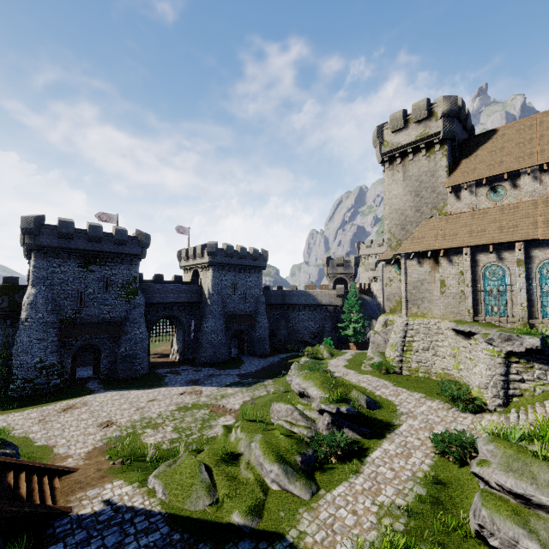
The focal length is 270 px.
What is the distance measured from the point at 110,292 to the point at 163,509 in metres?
27.4

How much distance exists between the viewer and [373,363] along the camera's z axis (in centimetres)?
2330

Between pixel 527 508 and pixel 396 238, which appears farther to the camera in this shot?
pixel 396 238

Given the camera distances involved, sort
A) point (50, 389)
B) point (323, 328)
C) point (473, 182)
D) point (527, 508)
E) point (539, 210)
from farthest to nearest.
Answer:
point (323, 328) → point (50, 389) → point (473, 182) → point (539, 210) → point (527, 508)

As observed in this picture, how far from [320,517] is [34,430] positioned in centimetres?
2021

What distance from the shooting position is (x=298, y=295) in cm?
5041

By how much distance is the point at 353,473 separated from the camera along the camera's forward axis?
1062 centimetres

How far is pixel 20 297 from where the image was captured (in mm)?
28156

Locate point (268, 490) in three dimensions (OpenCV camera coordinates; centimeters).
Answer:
(-20, 789, 1004)

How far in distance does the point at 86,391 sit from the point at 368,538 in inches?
1118

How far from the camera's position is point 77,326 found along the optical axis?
28828mm

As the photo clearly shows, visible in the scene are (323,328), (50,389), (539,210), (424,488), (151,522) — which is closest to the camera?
(151,522)

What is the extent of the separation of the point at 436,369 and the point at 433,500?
1396cm

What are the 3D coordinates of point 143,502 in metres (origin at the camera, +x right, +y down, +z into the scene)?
(-4.53, 7.89, 9.51)

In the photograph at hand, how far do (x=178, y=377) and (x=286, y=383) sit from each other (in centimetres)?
1294

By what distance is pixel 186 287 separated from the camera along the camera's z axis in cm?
4059

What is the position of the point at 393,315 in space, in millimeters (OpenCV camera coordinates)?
(12004, 4117, 27734)

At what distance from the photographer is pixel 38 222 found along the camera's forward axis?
26.8 m

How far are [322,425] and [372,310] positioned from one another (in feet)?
133

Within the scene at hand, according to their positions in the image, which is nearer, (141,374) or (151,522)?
(151,522)

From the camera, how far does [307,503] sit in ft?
30.6

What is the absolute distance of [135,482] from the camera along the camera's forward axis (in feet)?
34.5

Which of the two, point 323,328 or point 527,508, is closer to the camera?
point 527,508
